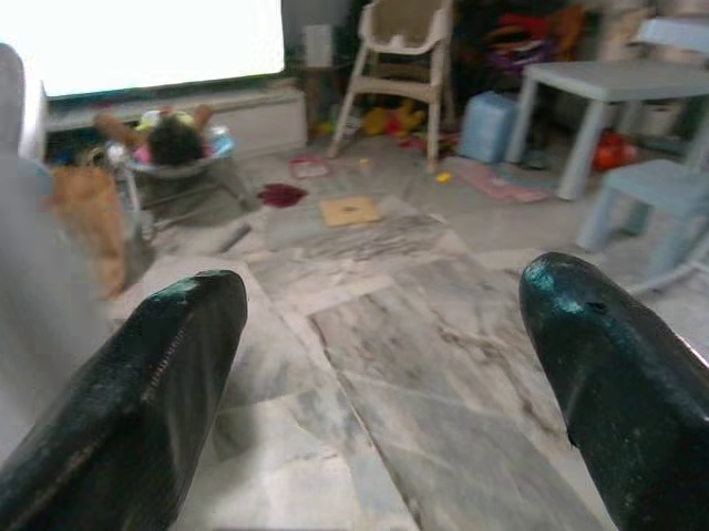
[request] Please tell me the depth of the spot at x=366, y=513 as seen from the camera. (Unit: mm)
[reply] about 839 millimeters
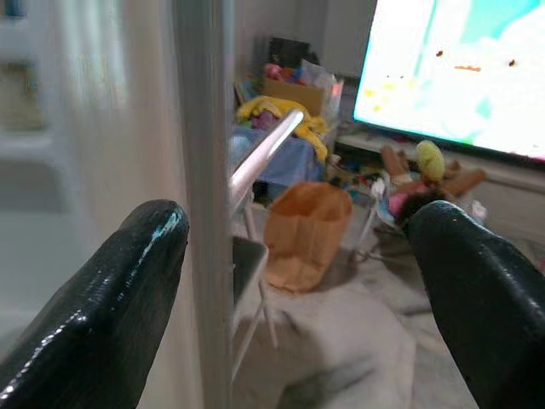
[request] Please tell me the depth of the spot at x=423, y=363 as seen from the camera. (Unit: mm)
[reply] about 1003 millimeters
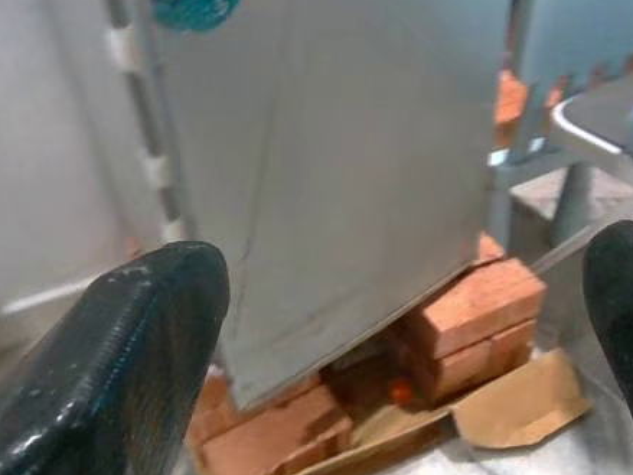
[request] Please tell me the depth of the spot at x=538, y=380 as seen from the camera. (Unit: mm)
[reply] about 928 millimeters
